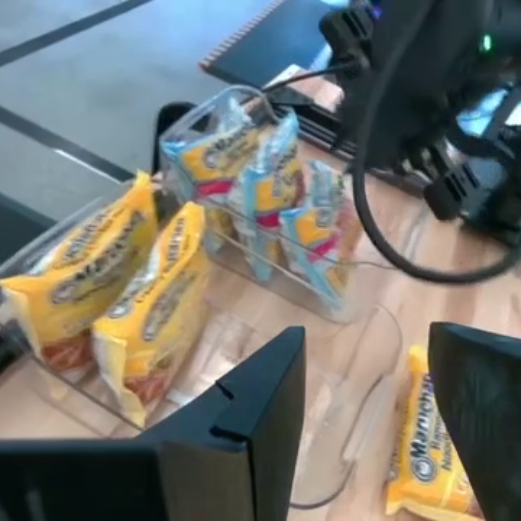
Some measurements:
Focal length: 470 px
[request] If you faced the camera, which of your ears, left or right, would be nearer to the yellow packet seen at (429, 489)?
[reply] left
[request] If this photo were printed on thin paper and viewed from the printed side, on which side would the yellow packet seen at (429, 489) be: left or right?
[reply] right
